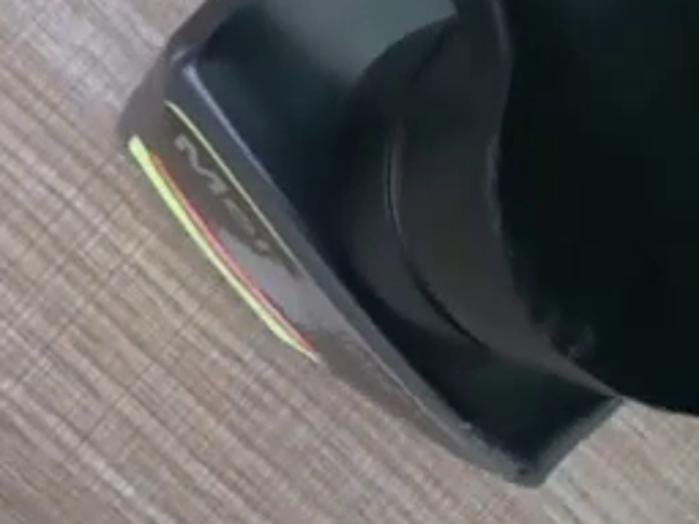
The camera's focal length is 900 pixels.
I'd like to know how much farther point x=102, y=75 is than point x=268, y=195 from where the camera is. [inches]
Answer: About 3.6 inches further away.
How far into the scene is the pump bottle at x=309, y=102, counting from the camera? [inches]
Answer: Its depth is about 3.4 inches.
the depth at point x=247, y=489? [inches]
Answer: Close to 7.7 inches.
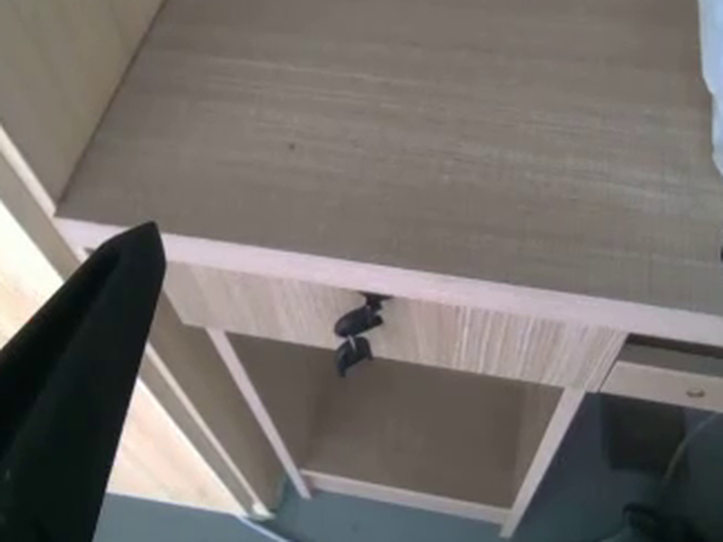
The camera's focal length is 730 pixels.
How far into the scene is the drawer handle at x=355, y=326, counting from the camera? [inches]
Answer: Its depth is about 16.8 inches.
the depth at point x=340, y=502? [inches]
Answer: Close to 40.7 inches.
